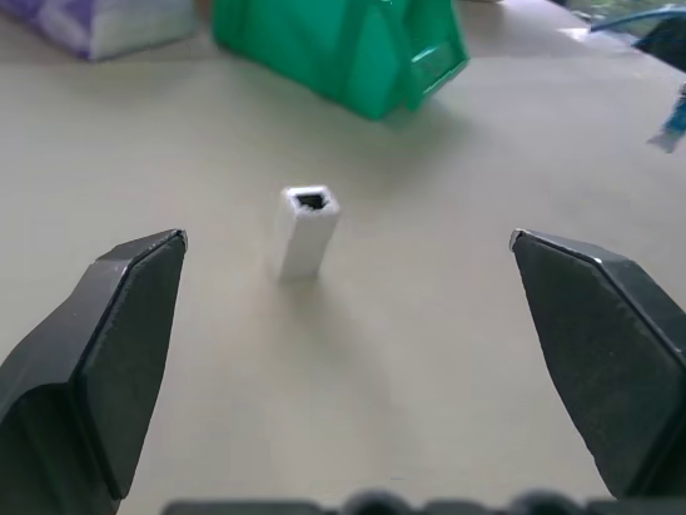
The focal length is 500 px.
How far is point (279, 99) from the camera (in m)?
0.32
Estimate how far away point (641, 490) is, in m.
0.07
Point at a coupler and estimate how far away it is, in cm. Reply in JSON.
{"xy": [308, 233], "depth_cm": 19.0}
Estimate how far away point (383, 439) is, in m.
0.16
